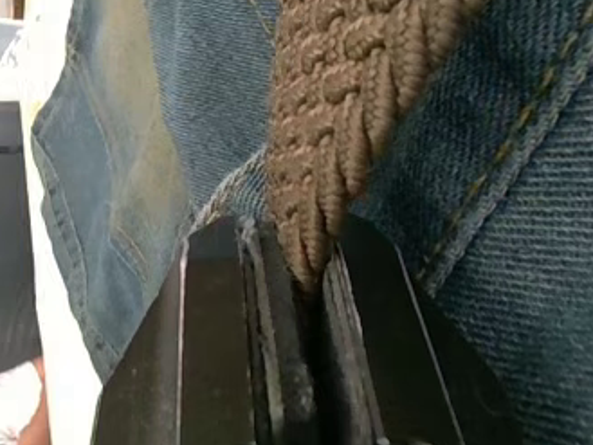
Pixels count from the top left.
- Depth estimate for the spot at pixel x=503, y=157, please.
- I'd say 8.8cm.
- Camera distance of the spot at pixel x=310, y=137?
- Its depth is about 7.8cm.
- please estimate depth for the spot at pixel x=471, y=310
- Depth: 9.4cm.
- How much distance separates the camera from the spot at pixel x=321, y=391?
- 6.8cm or so.
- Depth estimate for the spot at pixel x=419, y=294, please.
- About 7.1cm.
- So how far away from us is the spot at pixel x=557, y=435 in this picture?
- 8.2cm or so.
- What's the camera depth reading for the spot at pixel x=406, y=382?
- It's about 6.2cm away.
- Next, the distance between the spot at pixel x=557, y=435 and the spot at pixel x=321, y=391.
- Close to 3.2cm.
